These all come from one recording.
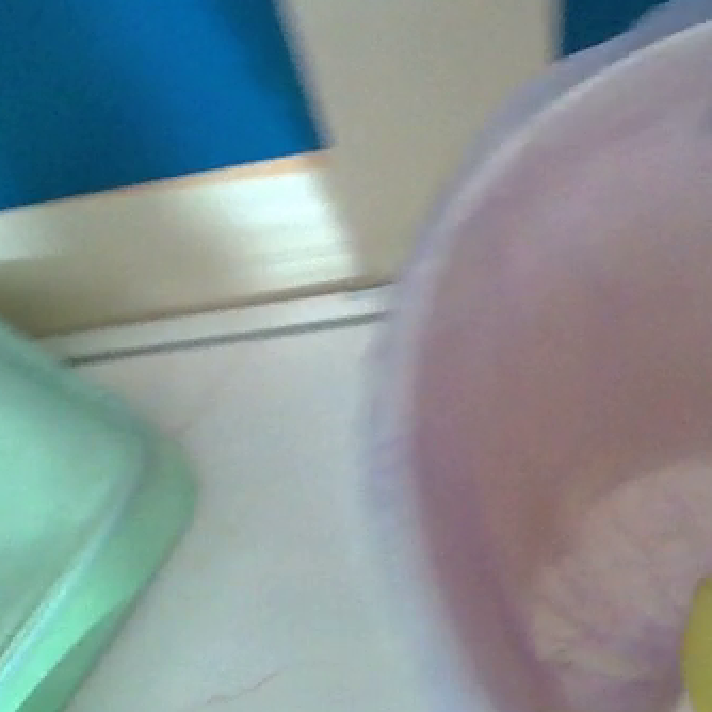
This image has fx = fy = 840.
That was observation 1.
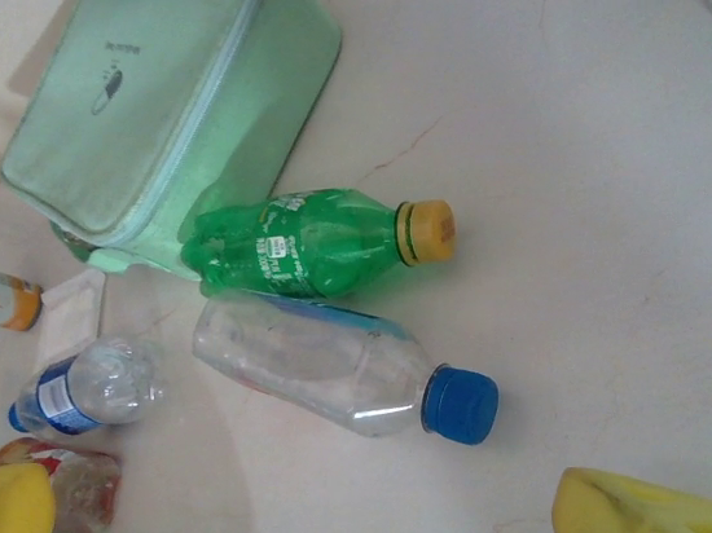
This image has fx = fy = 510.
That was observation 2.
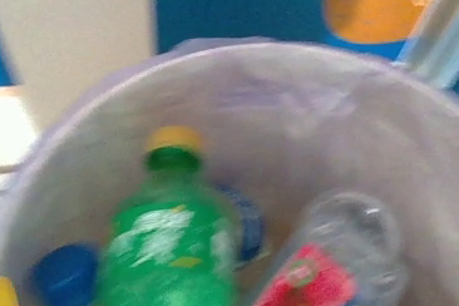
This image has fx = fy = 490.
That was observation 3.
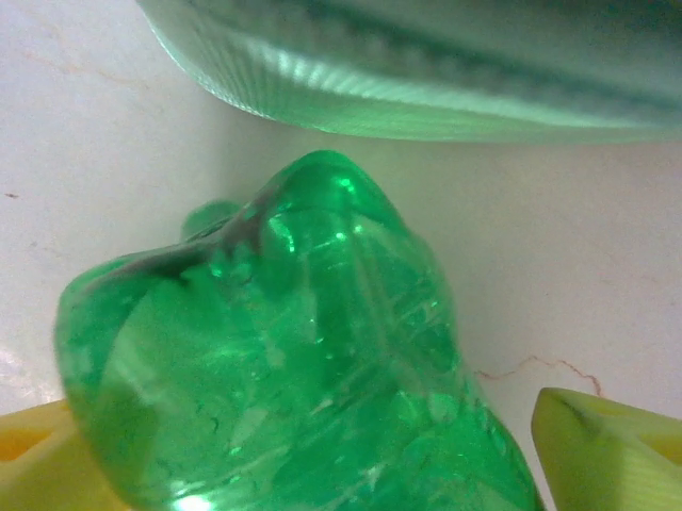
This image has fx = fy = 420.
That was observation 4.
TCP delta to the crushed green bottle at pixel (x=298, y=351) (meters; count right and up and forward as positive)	(-0.01, 0.03, -0.02)
